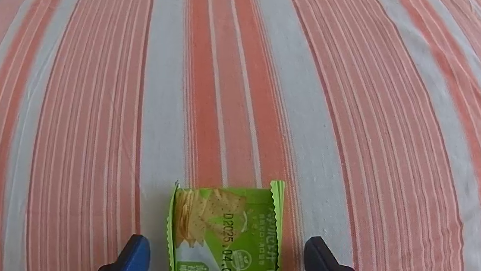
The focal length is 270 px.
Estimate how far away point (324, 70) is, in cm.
14.6
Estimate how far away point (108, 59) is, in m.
0.160
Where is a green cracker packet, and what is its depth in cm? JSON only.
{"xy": [222, 234], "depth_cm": 11.2}
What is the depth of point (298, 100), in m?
0.141
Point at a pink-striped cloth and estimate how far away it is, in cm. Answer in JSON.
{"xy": [250, 38], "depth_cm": 15.6}
